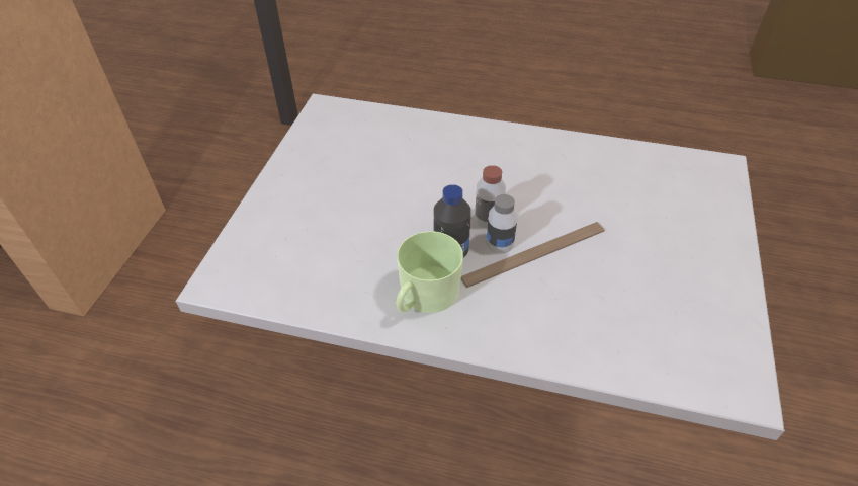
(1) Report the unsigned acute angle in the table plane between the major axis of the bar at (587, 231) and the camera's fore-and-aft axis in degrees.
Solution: 64°
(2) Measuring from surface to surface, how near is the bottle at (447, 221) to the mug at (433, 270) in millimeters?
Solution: 15 millimeters
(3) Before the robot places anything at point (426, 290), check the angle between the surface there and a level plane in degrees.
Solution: 88°
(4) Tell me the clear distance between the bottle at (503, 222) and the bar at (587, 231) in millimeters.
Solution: 12 millimeters
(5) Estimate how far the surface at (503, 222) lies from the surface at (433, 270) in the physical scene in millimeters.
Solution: 130 millimeters
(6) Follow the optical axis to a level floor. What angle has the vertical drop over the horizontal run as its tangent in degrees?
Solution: 47°
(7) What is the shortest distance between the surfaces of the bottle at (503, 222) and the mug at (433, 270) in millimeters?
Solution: 78 millimeters
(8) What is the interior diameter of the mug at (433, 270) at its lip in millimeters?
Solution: 91 millimeters
